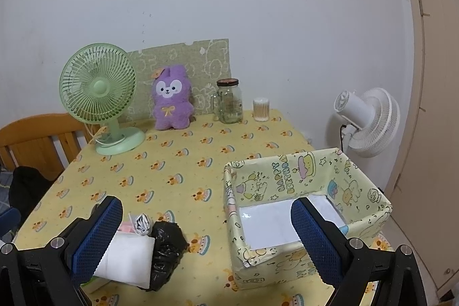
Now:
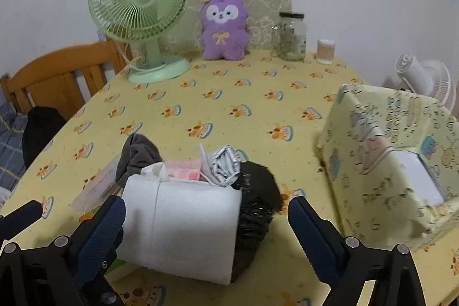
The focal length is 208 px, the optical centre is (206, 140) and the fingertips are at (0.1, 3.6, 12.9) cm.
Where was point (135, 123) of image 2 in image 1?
[101, 192]
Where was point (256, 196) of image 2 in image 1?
[167, 241]
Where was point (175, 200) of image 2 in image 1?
[117, 243]
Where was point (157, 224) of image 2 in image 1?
[109, 256]
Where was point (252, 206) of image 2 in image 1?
[165, 247]
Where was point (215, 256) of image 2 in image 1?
[137, 275]
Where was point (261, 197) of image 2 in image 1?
[170, 242]
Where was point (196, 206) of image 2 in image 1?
[128, 246]
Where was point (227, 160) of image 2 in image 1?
[143, 221]
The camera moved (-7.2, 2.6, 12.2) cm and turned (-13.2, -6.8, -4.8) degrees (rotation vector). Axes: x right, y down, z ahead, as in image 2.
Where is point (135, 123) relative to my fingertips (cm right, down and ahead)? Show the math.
Match in image 1: (101, 192)
Lens distortion: too large to triangulate
Depth by eye ≈ 33.6 cm
Right of the camera ≈ -12.0 cm
Down from the camera ≈ -2.8 cm
From the fingertips = (right, down, depth) − fingertips = (-12.0, -2.8, 33.6) − (0.1, 3.6, 12.9) = (-12.1, -6.4, 20.7) cm
Between the fingers? no
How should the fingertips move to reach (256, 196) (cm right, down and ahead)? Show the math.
Match in image 1: (167, 241)
Lens distortion: too large to triangulate
Depth by eye ≈ 15.8 cm
Right of the camera ≈ 4.0 cm
Down from the camera ≈ 4.5 cm
From the fingertips = (right, down, depth) − fingertips = (4.0, 4.5, 15.8) − (0.1, 3.6, 12.9) = (3.9, 0.9, 2.9) cm
Between the fingers? no
